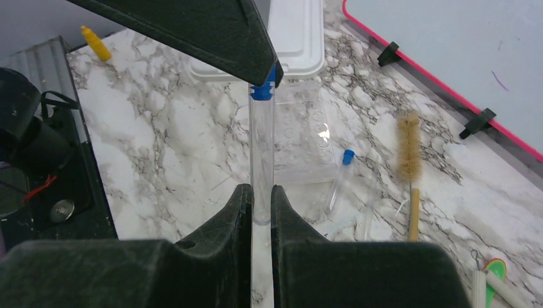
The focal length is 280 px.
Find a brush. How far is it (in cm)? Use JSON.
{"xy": [410, 166], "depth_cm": 31.7}
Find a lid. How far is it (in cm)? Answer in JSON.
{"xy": [296, 22], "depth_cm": 46.5}
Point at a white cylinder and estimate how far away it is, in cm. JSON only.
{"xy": [494, 282], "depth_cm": 25.4}
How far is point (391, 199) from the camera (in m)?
0.32
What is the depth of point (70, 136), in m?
0.40
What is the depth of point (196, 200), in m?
0.34
